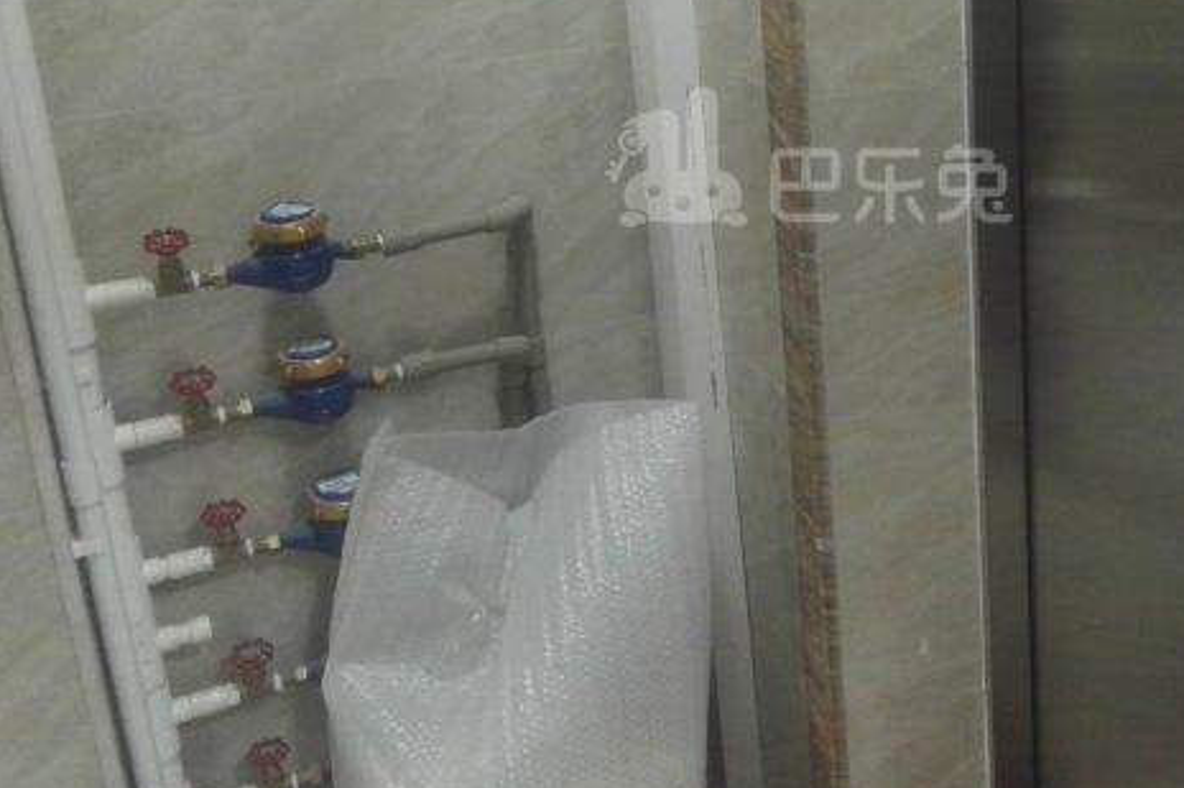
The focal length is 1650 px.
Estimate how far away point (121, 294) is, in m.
1.79
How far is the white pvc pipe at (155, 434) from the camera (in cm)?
186.0
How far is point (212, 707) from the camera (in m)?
2.05
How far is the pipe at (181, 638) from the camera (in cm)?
192.9
